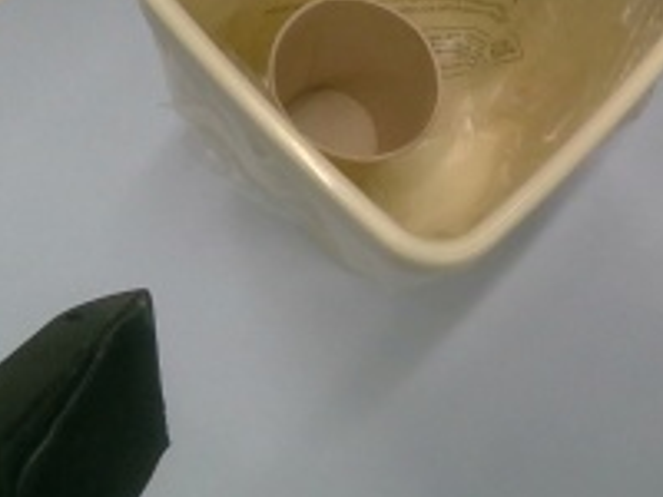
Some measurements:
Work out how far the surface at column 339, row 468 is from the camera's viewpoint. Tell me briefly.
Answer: That's 36.3 centimetres.
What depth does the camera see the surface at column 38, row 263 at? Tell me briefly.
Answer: 36.1 centimetres, roughly.
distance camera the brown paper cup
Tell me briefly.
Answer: I'd say 37.0 centimetres.
